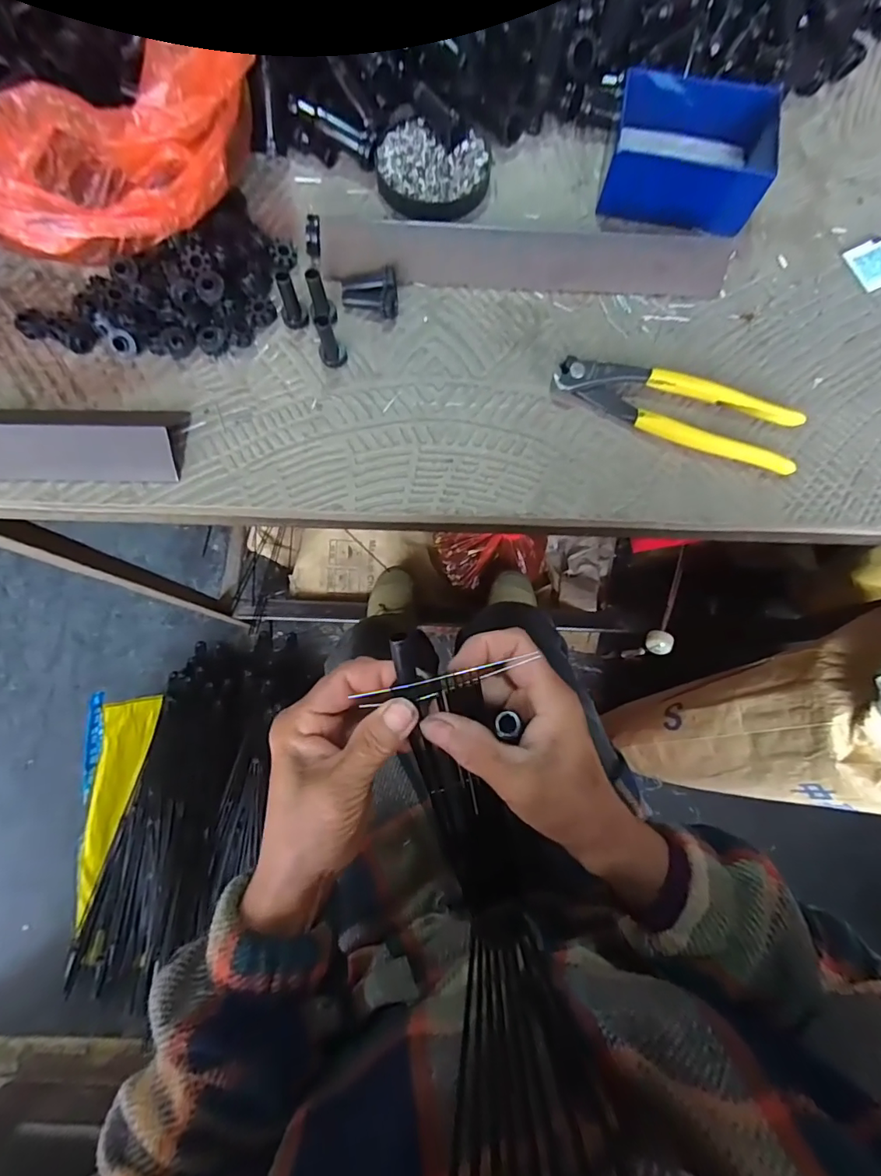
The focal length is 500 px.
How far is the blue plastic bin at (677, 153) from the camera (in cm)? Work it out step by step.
Edge pixels: (615, 141), (778, 166)
Physical size across the view ≈ 11.8 cm
Size in the image = sqrt((778 - 615)^2 + (166 - 141)^2) = 165 px
Depth = focal length * physical size / size in the image = 500 * 11.8 / 165 = 35.8 cm
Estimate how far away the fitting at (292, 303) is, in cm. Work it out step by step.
Edge pixels: (276, 271), (301, 329)
Physical size across the view ≈ 4.2 cm
Size in the image = sqrt((301 - 276)^2 + (329 - 271)^2) = 63 px
Depth = focal length * physical size / size in the image = 500 * 4.2 / 63 = 33.3 cm
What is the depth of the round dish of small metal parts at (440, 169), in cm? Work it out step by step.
Edge pixels: (374, 168), (491, 168)
Physical size across the view ≈ 8.6 cm
Size in the image = 491 - 374 = 117 px
Depth = focal length * physical size / size in the image = 500 * 8.6 / 117 = 36.8 cm
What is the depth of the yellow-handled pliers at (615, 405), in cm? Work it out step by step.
Edge pixels: (562, 362), (797, 428)
Physical size across the view ≈ 16.4 cm
Size in the image = sqrt((797 - 562)^2 + (428 - 362)^2) = 244 px
Depth = focal length * physical size / size in the image = 500 * 16.4 / 244 = 33.6 cm
